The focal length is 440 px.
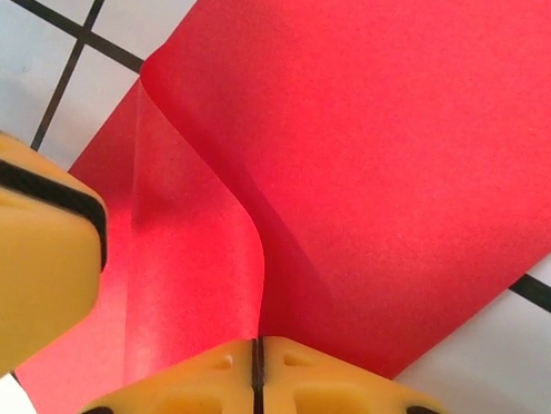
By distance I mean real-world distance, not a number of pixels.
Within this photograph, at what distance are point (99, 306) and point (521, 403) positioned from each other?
3.95 inches

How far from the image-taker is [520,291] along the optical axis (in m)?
0.081

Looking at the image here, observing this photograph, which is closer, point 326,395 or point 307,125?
point 326,395

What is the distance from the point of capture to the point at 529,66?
0.268 feet

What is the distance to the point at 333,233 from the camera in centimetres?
9.4

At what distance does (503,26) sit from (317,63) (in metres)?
0.036

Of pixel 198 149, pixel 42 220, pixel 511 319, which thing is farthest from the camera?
pixel 198 149

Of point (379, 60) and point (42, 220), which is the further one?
point (379, 60)

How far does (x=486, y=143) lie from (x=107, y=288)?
98 millimetres

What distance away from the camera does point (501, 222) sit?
82mm

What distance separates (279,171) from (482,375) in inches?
2.22

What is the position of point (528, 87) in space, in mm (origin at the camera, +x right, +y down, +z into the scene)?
(46, -22, 82)

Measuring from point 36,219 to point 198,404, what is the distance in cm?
3.8

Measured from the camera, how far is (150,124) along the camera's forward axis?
114mm

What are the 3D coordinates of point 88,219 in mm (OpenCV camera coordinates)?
(-33, 2, 75)

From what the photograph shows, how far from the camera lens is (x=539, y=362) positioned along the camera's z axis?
0.263 feet

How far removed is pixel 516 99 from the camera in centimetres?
8.2

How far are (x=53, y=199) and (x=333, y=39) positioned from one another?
66 millimetres

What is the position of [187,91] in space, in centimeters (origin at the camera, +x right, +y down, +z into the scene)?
(-2.3, -2.9, 11.0)

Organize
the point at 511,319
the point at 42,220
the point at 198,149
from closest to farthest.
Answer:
the point at 42,220 < the point at 511,319 < the point at 198,149

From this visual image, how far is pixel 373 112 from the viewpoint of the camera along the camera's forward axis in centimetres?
9.2

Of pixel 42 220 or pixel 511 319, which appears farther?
pixel 511 319

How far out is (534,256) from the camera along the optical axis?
0.080m
